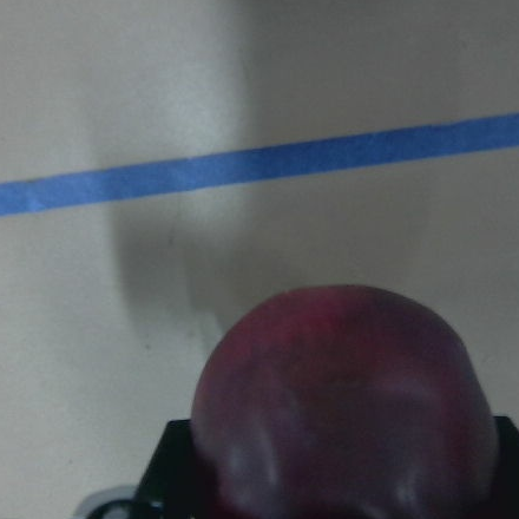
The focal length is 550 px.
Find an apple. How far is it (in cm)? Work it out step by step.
Pixel: (341, 411)
Endpoints: (192, 403), (487, 403)
Span in pixels = 487 - 192 = 295 px
Actual span ≈ 8.0 cm
Distance from the camera = focal length · actual span / span in pixels = 550 · 8.0 / 295 = 14.9 cm
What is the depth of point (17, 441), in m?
0.204
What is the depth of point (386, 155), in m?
0.174
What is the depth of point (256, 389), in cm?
13.9
